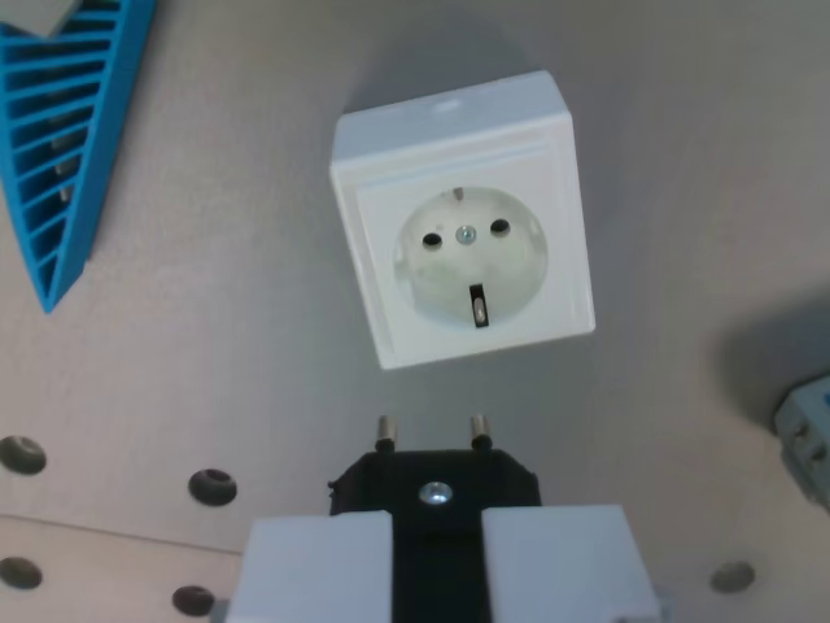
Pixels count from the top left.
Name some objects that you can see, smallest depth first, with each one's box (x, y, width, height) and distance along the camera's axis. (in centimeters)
blue plastic crate: [0, 0, 156, 313], 20.8 cm
white power socket: [331, 71, 263, 298], 21.1 cm

